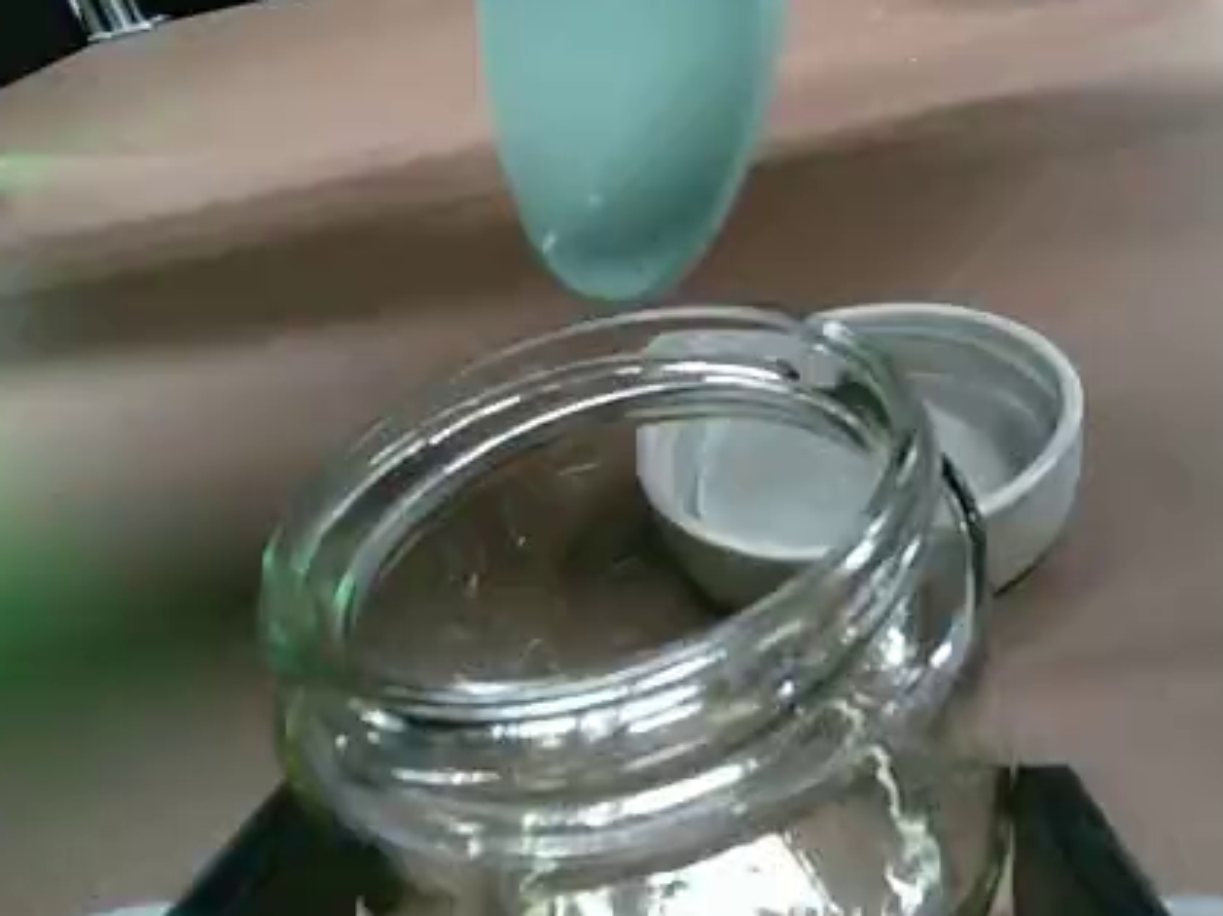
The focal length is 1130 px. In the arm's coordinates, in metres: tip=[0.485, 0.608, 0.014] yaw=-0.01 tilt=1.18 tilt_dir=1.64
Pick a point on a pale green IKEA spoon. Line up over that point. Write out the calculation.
Pale green IKEA spoon: at (620, 4)
Going straight down, the gripper lands at: (718, 855)
Offset right in the picture ~ -0.002 m
Offset up in the picture ~ 0.115 m
Picture right, in the arm's axes = (cos(yaw), sin(yaw)) = (cos(-0.01), sin(-0.01)) = (1.000, -0.010)
Picture up, in the arm's axes = (-sin(yaw), cos(yaw)) = (0.010, 1.000)
Move = offset right * picture right + offset up * picture up = -0.002 * (1.000, -0.010) + 0.115 * (0.010, 1.000) = (-0.001, 0.115) m
Goal = tip + move = (0.485, 0.608) + (-0.001, 0.115) = (0.484, 0.723) m
Length of the move = sqrt((-0.001)**2 + 0.115**2) = 0.115 m
Lined up already (within 0.02 m)? 0.115 >= 0.02, so no
